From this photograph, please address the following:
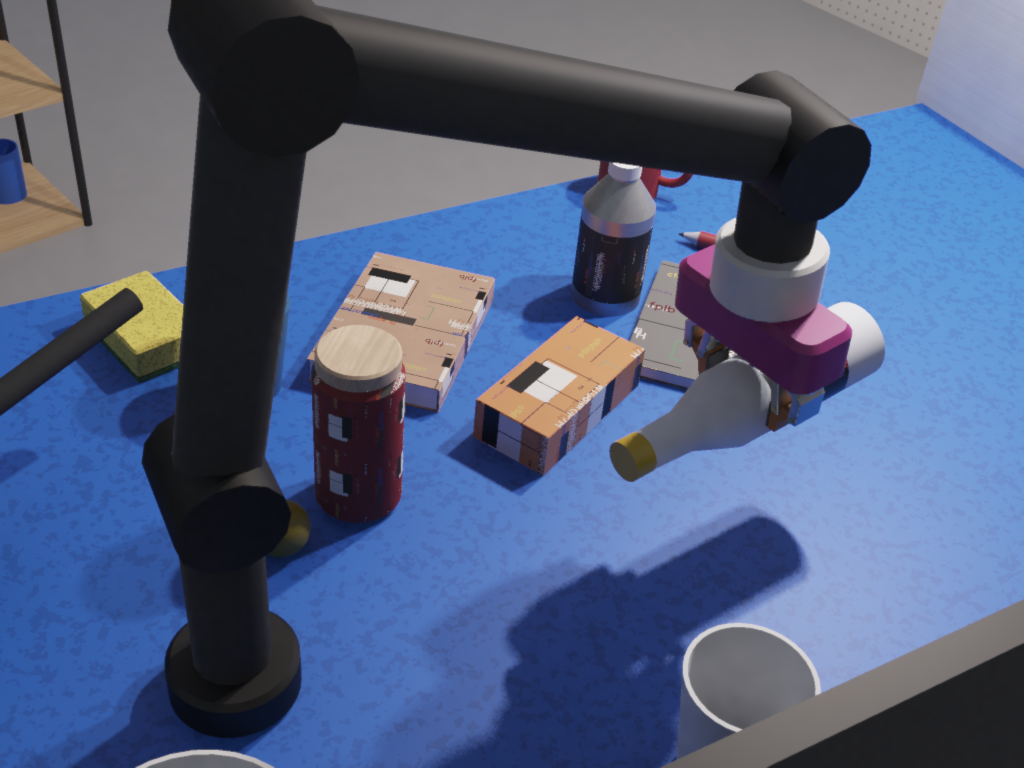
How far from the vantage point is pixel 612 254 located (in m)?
1.148

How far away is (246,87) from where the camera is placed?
0.535 m

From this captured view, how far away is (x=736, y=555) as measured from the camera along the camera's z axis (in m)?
0.968

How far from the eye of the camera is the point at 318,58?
54.2 cm

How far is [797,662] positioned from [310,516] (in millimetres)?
390

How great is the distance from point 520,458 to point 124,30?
2.344 m

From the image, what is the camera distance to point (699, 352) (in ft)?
2.965

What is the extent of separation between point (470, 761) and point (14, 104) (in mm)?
1708

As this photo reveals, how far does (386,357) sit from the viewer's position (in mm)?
886

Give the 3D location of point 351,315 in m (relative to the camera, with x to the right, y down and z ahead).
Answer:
(-0.144, -0.062, 1.121)

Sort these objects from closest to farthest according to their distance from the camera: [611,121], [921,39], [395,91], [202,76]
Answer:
[202,76]
[395,91]
[611,121]
[921,39]

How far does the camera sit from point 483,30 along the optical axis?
3133 millimetres

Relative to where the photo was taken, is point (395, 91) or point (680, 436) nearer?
point (395, 91)

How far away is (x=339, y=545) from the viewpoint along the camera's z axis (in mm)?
944

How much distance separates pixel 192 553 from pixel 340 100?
0.910ft

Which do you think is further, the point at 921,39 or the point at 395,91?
the point at 921,39

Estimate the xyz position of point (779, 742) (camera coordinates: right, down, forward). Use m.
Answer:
(0.116, 0.156, 0.543)
